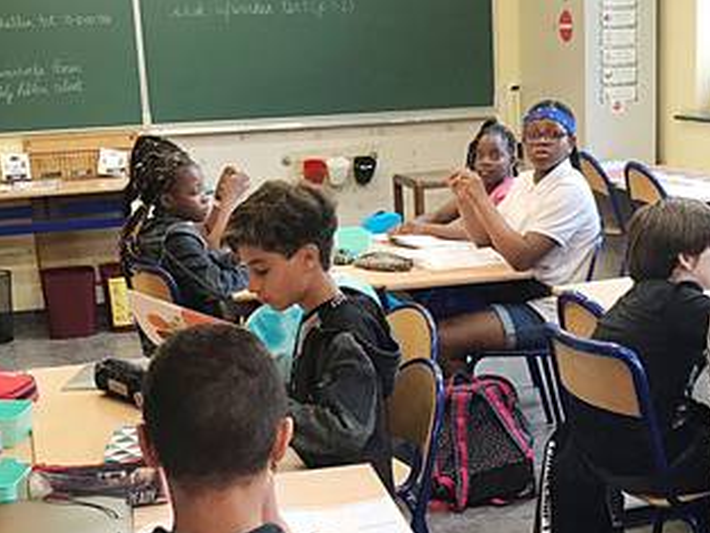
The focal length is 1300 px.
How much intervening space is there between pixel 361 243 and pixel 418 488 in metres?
2.06

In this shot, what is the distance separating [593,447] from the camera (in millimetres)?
2962

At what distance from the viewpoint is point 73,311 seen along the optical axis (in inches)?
282

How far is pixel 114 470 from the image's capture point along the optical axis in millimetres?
2276

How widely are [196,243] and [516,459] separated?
4.06 ft

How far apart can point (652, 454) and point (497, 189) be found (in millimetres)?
2520

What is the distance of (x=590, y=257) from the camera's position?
4.78 m

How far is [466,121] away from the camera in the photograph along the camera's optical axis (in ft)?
26.4

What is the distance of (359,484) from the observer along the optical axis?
91.2 inches

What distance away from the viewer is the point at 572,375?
297 centimetres

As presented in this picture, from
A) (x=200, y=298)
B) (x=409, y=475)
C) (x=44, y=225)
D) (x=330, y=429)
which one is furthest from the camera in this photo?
(x=44, y=225)

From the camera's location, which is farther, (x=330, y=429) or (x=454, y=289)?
(x=454, y=289)

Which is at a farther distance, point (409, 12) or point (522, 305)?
point (409, 12)

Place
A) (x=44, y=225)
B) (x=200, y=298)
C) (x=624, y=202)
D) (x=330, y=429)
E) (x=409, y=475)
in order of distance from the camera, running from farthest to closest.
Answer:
1. (x=44, y=225)
2. (x=624, y=202)
3. (x=200, y=298)
4. (x=409, y=475)
5. (x=330, y=429)

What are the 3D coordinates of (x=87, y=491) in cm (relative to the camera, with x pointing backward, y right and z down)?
(-225, -46, 39)

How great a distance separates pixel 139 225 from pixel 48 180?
2.98 metres

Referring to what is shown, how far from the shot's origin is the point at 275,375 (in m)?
1.71

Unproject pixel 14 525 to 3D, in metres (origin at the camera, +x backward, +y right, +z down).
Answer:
(-2.03, -0.53, 0.40)

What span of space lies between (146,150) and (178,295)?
56 centimetres

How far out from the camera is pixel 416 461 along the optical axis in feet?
9.72

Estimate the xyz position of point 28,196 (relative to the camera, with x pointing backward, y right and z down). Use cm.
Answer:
(-687, -167, -35)

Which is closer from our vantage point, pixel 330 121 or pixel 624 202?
pixel 624 202

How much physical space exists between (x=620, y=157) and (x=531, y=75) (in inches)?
33.7
